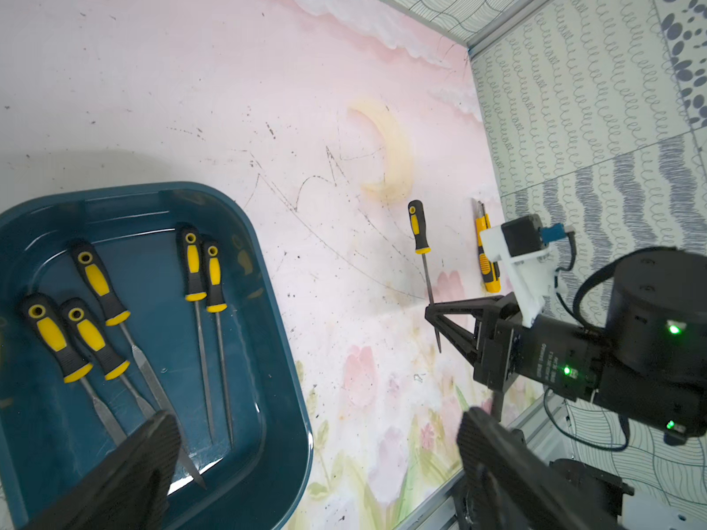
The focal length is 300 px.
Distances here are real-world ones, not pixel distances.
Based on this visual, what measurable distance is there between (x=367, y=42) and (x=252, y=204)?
34.5cm

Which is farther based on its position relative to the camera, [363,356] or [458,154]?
[458,154]

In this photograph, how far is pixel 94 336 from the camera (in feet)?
0.64

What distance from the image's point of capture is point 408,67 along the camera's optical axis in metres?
0.53

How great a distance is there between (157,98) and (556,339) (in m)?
0.41

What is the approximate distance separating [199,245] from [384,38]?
0.47m

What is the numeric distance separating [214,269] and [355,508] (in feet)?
0.93

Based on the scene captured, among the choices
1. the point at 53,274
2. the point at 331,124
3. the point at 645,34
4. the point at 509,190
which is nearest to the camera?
the point at 53,274

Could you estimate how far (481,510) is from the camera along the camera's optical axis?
0.303 ft

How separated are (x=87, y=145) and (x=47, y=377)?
168mm

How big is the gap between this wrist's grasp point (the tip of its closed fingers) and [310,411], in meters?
0.24

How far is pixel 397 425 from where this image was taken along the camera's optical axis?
0.39 m

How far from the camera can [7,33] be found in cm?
19.3

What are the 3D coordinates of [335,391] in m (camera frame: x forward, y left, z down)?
(0.338, 0.023, 0.132)

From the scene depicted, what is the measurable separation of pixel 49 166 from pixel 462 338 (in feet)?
1.33

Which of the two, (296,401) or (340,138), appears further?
(340,138)

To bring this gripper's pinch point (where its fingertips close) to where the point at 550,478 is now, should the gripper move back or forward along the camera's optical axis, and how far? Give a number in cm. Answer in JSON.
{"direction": "back", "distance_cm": 2.3}

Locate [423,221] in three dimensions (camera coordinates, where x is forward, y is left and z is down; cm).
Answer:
(37.6, -8.3, -5.0)

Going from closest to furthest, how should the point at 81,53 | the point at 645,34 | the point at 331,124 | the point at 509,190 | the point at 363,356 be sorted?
the point at 81,53 → the point at 363,356 → the point at 331,124 → the point at 645,34 → the point at 509,190

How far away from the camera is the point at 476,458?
0.310 ft

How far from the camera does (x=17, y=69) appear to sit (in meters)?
0.19

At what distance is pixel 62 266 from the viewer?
19.6cm

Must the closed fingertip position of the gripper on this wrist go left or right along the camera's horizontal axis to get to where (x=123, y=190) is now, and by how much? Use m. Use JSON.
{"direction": "left", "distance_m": 0.139}

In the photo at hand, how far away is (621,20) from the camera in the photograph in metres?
0.57

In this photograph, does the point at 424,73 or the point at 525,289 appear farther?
the point at 424,73

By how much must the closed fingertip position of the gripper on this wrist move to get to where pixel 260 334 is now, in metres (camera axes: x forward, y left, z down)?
(0.159, 0.071, 0.008)

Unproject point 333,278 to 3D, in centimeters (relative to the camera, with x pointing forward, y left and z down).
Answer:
(36.0, 2.6, 1.4)
